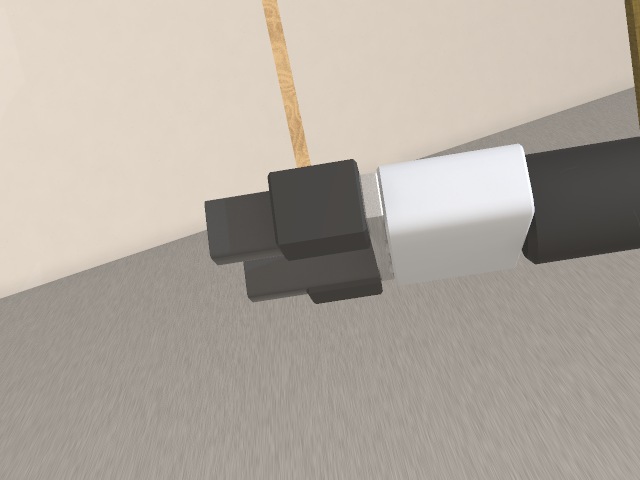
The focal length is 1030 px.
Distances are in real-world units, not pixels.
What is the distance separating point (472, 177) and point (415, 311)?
1.991m

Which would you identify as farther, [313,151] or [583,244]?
[313,151]

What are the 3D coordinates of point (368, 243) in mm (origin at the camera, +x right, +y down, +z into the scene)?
(16, 1, 349)

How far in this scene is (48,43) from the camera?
3131 millimetres

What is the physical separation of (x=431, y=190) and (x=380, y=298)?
211.7 centimetres

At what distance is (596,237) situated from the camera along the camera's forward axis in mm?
364

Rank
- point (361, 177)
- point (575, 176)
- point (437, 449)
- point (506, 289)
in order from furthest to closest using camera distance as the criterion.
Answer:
point (506, 289), point (437, 449), point (575, 176), point (361, 177)

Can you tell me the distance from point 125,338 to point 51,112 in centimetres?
95.1

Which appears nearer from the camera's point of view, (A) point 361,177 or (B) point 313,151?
(A) point 361,177

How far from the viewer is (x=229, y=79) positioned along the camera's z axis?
3.455m

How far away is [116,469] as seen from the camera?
6.050 ft

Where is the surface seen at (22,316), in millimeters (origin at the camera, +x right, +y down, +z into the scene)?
(-841, 216, 2914)

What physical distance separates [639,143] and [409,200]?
91 millimetres

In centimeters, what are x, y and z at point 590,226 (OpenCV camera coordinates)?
(9.5, -0.5, 36.2)

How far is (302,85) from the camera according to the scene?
3601 millimetres

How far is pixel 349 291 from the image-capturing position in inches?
16.51

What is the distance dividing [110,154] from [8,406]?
1203mm

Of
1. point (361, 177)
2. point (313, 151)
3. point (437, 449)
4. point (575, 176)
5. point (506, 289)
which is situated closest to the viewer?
point (361, 177)

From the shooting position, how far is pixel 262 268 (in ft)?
1.366

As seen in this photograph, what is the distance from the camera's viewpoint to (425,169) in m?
0.342

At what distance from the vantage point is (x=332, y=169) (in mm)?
337

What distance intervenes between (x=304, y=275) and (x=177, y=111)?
3.027 metres
